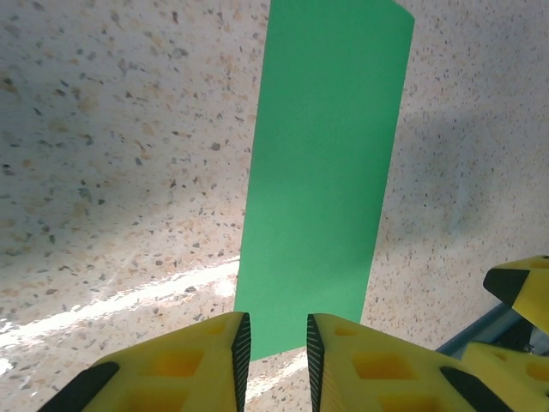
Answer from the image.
**Question:** State how much farther from the camera the surface at column 160, row 202 is than the surface at column 64, row 21.
**Answer:** about 0.028 metres

**Question:** From where this photo was taken, how far away is the surface at column 111, row 82?
**Answer:** about 0.111 metres

**Question:** How far does the surface at column 304, row 142 lie from the point of view of this shot?
**Answer:** about 0.162 metres

**Question:** what is distance between the surface at column 160, row 202 and the surface at column 63, row 242
**Answer:** about 0.035 metres

**Question:** Along the viewing direction, how far away is the surface at column 27, row 348?
**Answer:** about 0.113 metres

